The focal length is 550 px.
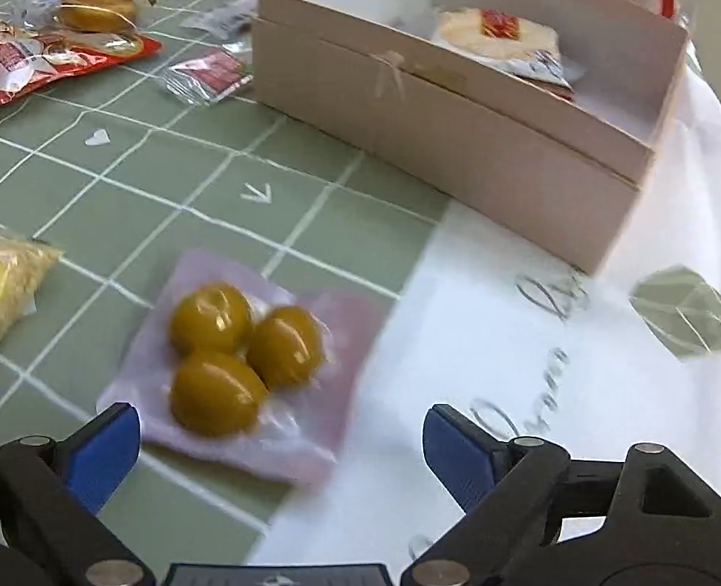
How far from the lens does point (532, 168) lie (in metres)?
0.215

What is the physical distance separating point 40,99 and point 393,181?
0.214 metres

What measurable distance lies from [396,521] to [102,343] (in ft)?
0.378

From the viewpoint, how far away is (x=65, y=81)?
0.290 meters

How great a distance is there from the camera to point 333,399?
174mm

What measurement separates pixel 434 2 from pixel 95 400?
1.188 feet

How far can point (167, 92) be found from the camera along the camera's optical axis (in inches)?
11.31

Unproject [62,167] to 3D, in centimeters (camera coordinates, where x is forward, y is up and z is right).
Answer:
(23.6, 6.2, -14.3)

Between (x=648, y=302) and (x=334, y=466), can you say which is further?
(x=648, y=302)

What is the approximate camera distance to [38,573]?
1.90 inches

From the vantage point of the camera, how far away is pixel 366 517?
153 mm

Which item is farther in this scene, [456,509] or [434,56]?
[434,56]

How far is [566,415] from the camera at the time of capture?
7.07 inches

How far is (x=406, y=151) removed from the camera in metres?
0.251

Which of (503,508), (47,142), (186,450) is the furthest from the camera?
(47,142)

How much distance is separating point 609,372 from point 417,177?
0.407ft

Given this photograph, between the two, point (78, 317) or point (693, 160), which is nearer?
point (78, 317)

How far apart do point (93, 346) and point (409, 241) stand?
12.9 cm

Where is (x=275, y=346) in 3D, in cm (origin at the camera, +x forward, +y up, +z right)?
(17.0, -1.7, -2.6)

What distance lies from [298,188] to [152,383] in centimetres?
11.1

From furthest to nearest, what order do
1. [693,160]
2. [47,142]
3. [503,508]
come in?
1. [693,160]
2. [47,142]
3. [503,508]

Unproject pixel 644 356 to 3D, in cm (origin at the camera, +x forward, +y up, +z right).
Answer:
(19.8, -2.5, 11.3)

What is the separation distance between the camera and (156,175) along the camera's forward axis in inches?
9.33
